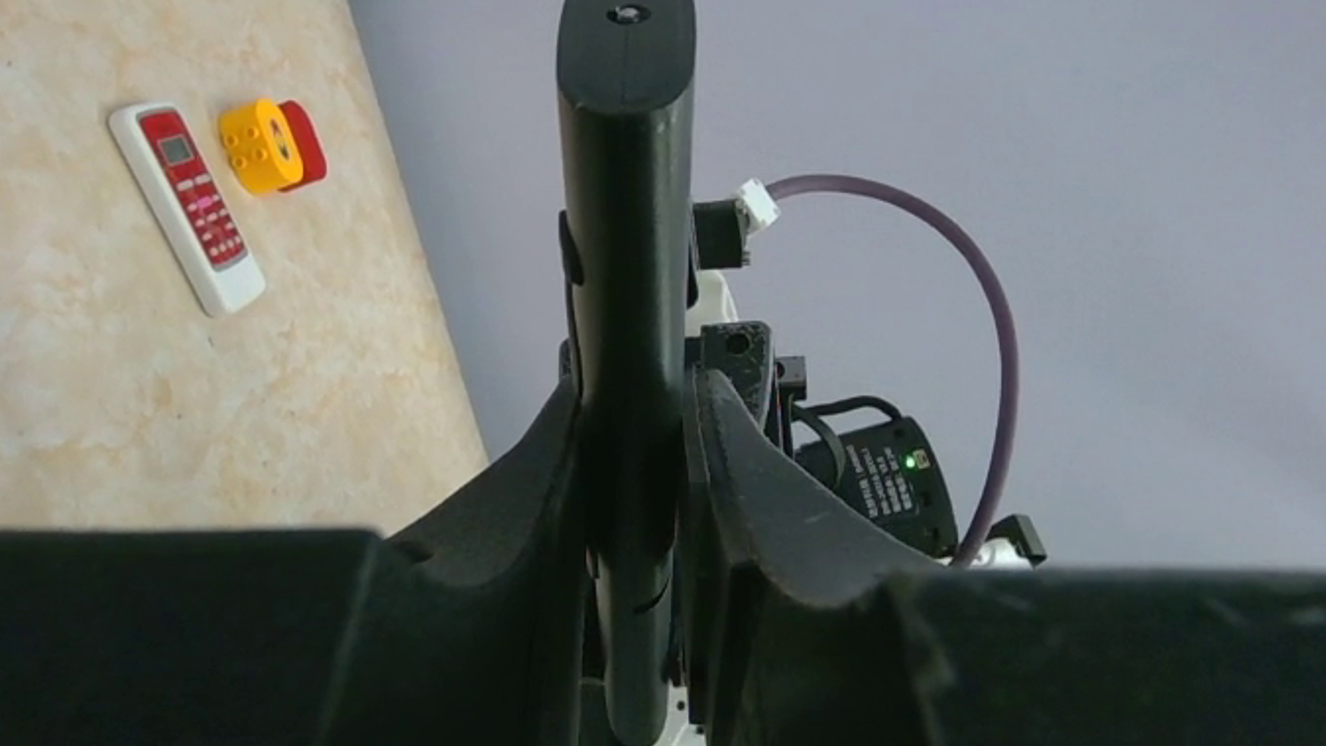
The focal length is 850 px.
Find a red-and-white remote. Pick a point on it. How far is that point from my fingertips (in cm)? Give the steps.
Where the fingertips would meet: pixel (647, 390), depth ≈ 14.9 cm
Red-and-white remote: pixel (150, 126), depth ≈ 50.0 cm
Forward = object depth - fingertip depth = 50.0 - 14.9 = 35.1 cm
Right of the fingertips ≈ -29.5 cm
Down from the fingertips ≈ -11.0 cm
Straight-line distance = √(forward² + right² + down²) = √(35.1² + (-29.5)² + (-11.0)²) = 47.2 cm
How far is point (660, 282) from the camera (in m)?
0.088
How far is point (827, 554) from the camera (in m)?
0.076
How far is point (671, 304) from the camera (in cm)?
9.2
